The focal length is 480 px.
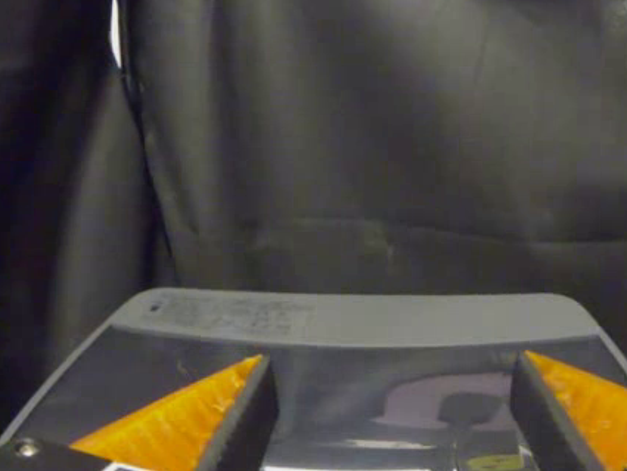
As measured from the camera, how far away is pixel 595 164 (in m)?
0.437

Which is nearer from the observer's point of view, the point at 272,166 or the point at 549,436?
the point at 549,436

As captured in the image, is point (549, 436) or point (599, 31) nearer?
point (549, 436)

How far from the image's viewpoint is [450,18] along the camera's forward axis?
0.404m

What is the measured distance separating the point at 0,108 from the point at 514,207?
1.683 feet

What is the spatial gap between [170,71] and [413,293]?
0.388 meters

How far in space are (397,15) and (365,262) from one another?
30.2 cm

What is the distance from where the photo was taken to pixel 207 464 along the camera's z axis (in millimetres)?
97

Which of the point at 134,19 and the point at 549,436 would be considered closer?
the point at 549,436

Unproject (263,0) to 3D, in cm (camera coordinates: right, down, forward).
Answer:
(-6.0, -26.5, 43.2)

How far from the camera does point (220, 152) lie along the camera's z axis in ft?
1.679

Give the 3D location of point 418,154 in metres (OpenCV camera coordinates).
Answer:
(0.105, -0.093, 0.472)

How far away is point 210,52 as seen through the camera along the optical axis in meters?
0.465

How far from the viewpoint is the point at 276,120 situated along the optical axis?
487 mm

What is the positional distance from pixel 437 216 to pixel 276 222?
0.578 ft

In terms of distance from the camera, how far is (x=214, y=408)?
4.97 inches

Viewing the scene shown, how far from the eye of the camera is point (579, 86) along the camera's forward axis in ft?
1.335

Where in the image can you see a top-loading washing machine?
(359, 327)
